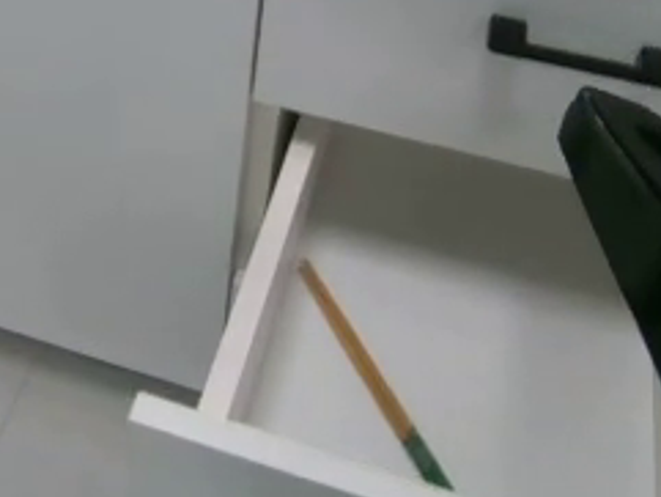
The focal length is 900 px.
Is it more than 430 millimetres from the camera to the point at (497, 138)? Write 1 for yes and 0 for no.

1

Is it more than 2000 millimetres from the camera to the point at (448, 344)? Write 1 for yes and 0 for no.

0

Is it more than 950 millimetres from the camera to the point at (190, 12)? Write 1 for yes and 0 for no.

0

Is it more than 1000 millimetres from the camera to the point at (393, 292)? Write 1 for yes and 0 for no.

0

Is it more than 290 millimetres from the camera to the point at (229, 182)? Write 1 for yes and 0 for no.

1

Is it more than 2000 millimetres from the camera to the point at (283, 138)? Write 1 for yes and 0 for no.

0

